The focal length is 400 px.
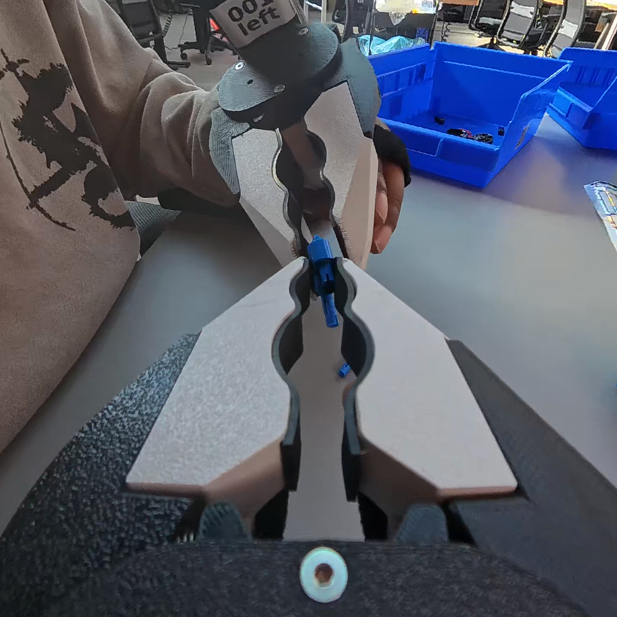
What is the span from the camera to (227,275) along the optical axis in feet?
1.03

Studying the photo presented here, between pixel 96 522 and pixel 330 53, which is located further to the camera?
pixel 330 53

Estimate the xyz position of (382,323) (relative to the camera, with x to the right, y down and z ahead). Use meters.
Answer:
(0.019, 0.004, 0.099)

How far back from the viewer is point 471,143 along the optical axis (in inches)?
16.28

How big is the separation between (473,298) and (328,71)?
0.19m

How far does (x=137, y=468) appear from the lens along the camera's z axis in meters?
0.07

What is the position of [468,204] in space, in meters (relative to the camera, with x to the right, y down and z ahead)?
(0.175, -0.113, 0.416)

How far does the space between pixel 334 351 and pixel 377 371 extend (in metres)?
0.17

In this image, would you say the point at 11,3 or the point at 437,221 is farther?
the point at 437,221

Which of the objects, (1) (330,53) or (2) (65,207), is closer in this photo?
(1) (330,53)

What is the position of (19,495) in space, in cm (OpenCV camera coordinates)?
(-12.9, 8.4, 18.8)

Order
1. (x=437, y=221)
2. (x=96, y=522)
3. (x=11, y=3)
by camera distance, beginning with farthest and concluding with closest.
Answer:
(x=437, y=221) > (x=11, y=3) > (x=96, y=522)

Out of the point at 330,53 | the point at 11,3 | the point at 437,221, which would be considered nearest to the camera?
the point at 330,53

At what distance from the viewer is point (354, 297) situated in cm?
11.1

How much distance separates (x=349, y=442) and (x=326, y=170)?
0.431ft

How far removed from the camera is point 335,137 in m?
0.18

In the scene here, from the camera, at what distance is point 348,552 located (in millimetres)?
53

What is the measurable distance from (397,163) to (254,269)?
0.14 m

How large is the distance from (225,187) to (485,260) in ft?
0.78

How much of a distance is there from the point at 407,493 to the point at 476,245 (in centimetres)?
33.2

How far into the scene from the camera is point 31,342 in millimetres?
218

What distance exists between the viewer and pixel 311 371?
243 mm

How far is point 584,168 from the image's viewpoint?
0.50m
